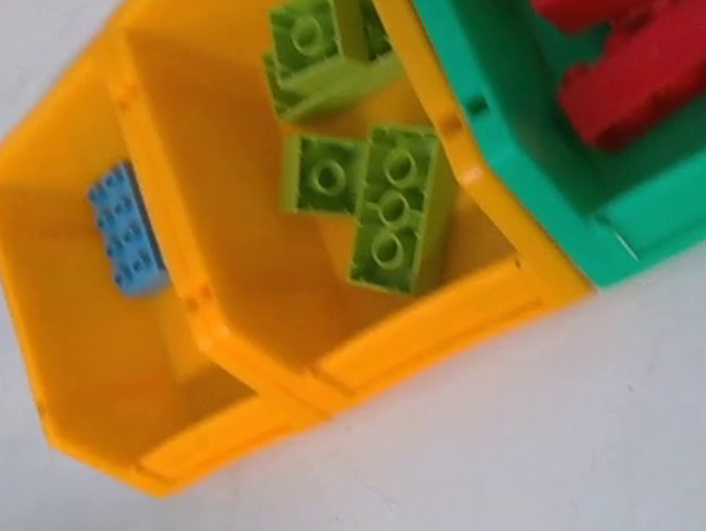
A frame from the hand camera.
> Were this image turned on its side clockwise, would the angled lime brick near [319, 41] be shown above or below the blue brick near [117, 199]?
Below
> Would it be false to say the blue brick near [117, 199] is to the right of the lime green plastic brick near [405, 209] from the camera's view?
Yes
